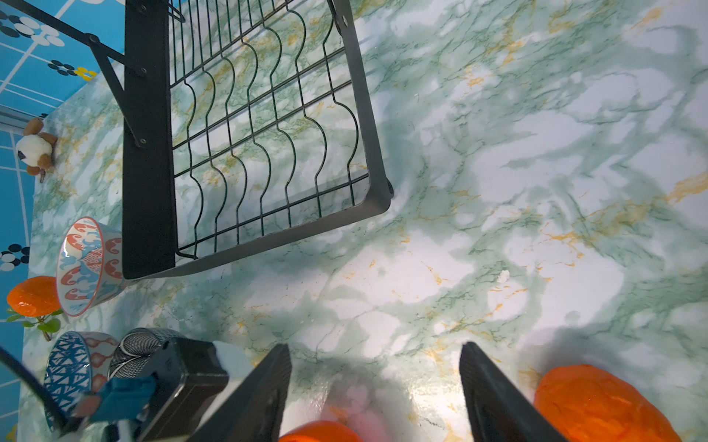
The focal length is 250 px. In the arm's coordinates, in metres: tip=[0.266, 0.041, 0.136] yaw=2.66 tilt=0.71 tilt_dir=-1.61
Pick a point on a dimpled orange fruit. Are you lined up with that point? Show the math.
Dimpled orange fruit: pixel (593, 407)
Going straight down, the gripper lands at: (418, 304)
Gap right in the image: about 0.095 m
Gap up in the image: about -0.035 m
Image right, in the arm's axes = (cos(yaw), sin(yaw)) = (cos(2.66), sin(2.66)) = (-0.886, 0.463)
Image up, in the arm's axes = (-sin(yaw), cos(yaw)) = (-0.463, -0.886)
Move = gap right * image right + gap up * image up = 0.095 * (-0.886, 0.463) + (-0.035) * (-0.463, -0.886) = (-0.068, 0.075) m
New position = tip + move = (0.266, 0.041) + (-0.068, 0.075) = (0.198, 0.116) m
Length of the move = sqrt((-0.068)^2 + 0.075^2) = 0.101 m
Lined up (within 0.02 m)? 0.101 >= 0.02, so no
